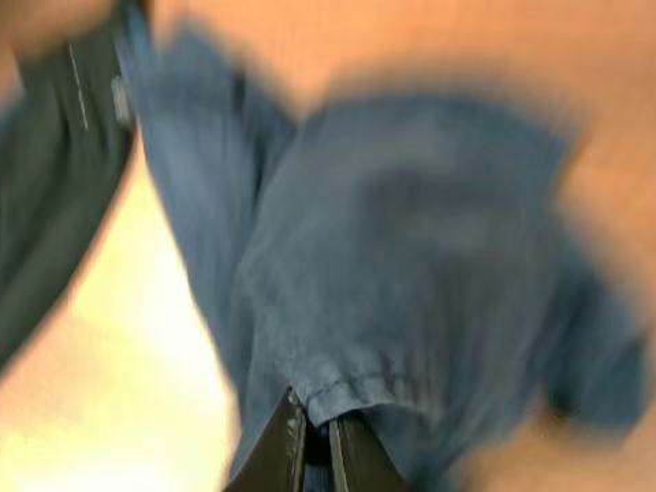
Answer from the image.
From where the camera is, is pixel (131, 176) the more distant one compared to pixel (192, 330)? (Y/N)
Answer:
Y
Give me the range from the camera to pixel (213, 428).
Answer:
12.8 inches
I'd like to know which is nearer the camera: pixel (655, 284) or pixel (458, 40).
Answer:
pixel (655, 284)
Looking at this photo, what's the depth of pixel (595, 58)?
Answer:
13.7 inches
How far does pixel (105, 302) lie from the point of view of this shot?
Answer:
15.8 inches
What is the true 3D distance from pixel (655, 284) to pixel (192, 330)?
Answer:
13.0 inches
